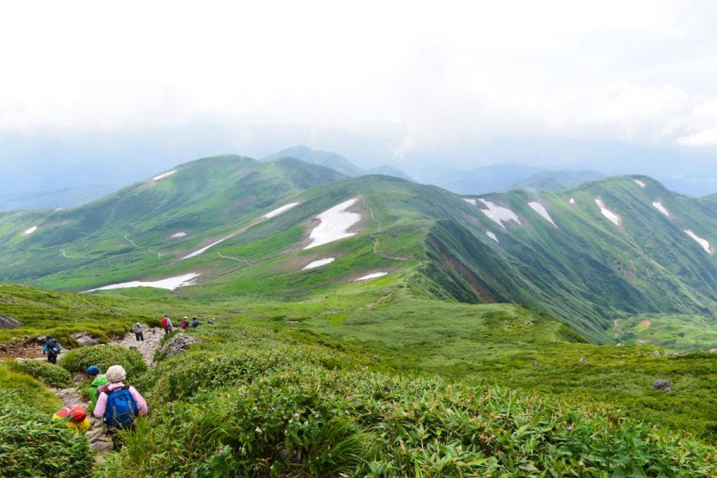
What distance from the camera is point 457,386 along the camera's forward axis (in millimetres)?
10398

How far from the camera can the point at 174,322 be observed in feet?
242

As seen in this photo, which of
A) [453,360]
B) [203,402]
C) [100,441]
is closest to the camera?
[203,402]

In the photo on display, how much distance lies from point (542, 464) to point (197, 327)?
131 feet

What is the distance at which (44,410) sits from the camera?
46.1ft

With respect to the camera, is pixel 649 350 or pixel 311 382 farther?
pixel 649 350

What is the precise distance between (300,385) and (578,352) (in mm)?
47700

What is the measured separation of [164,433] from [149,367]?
68.2 feet

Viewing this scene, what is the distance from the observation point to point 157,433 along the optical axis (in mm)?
8320

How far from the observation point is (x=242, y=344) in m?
25.1

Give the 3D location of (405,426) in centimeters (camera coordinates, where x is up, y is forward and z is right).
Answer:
(-395, 768, 100)

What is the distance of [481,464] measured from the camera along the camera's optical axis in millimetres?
6398

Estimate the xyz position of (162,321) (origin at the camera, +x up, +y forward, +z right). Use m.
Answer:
(-9.73, 43.06, -23.09)

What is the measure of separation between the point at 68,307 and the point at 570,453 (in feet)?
297

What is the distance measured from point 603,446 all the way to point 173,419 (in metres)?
9.05

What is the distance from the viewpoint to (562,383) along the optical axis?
1280 inches

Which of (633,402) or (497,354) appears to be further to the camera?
(497,354)

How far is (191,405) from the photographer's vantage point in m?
8.94

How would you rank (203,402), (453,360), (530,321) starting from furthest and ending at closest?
1. (530,321)
2. (453,360)
3. (203,402)

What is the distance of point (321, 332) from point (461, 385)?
171 feet

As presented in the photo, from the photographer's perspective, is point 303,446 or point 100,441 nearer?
point 303,446

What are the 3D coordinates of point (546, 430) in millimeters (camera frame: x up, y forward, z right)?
(-3862, 7352, 3781)

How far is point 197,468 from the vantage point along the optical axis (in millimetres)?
6785
